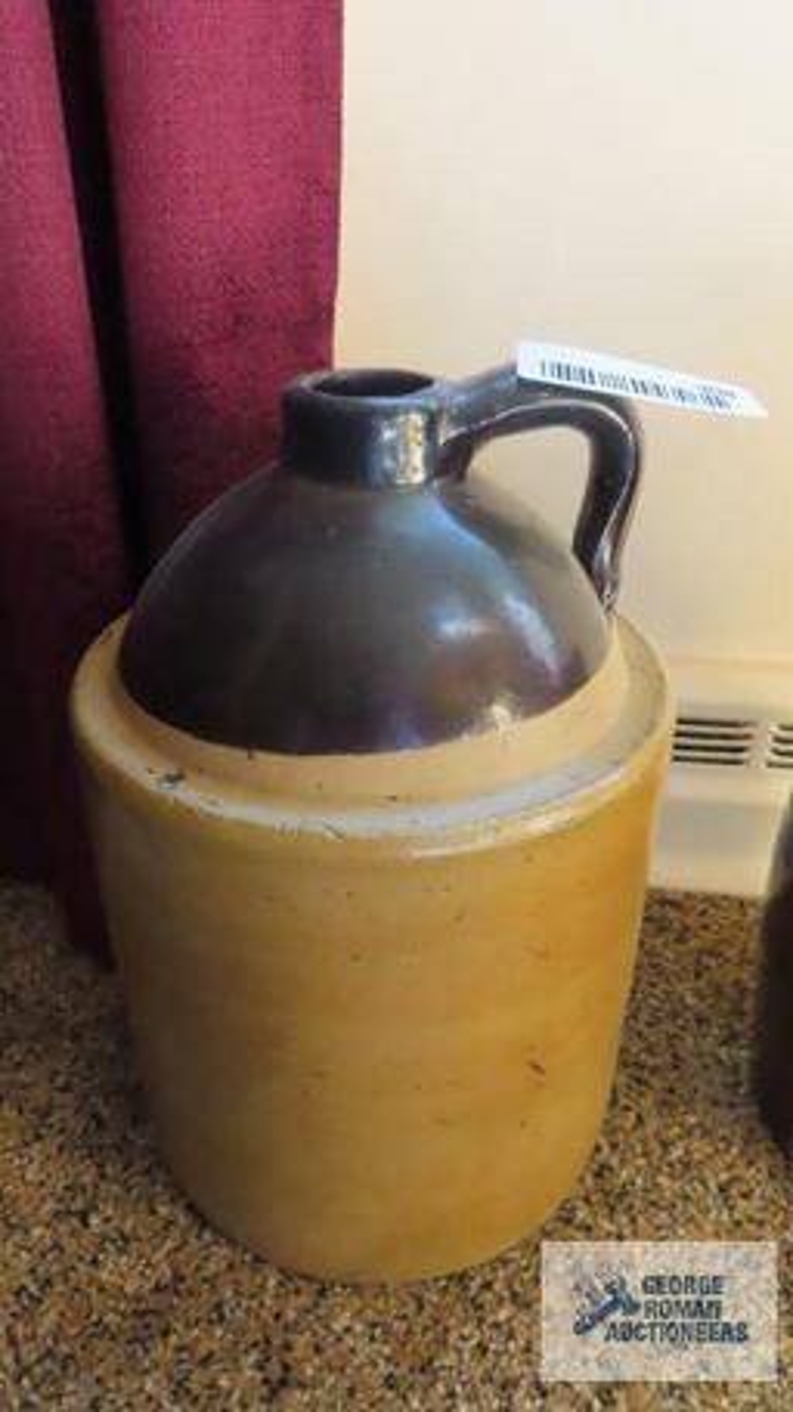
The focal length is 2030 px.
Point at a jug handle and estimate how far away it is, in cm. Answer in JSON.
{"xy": [556, 410], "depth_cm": 64.6}
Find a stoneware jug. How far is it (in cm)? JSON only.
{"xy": [379, 828], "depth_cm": 60.1}
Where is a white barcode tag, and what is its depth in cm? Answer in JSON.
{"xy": [633, 382], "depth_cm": 63.9}
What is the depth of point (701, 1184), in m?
0.75
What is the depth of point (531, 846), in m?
0.61
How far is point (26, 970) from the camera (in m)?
0.86
